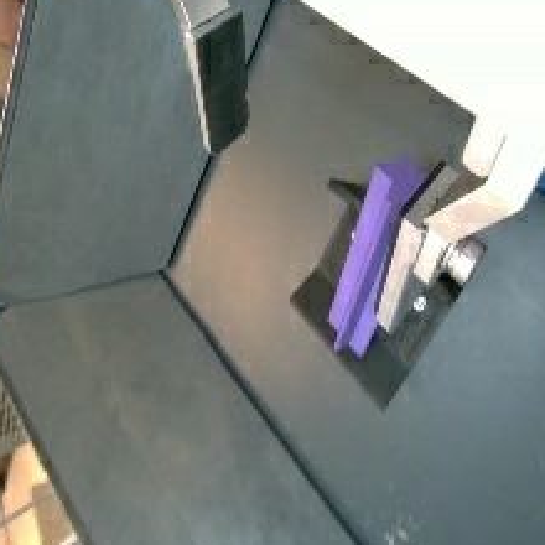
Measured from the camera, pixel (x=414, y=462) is 36.7 centimetres away.
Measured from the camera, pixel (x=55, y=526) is 69.8 centimetres away.
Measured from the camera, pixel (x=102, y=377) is 46.9 centimetres away.
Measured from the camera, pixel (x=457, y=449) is 34.7 centimetres away.
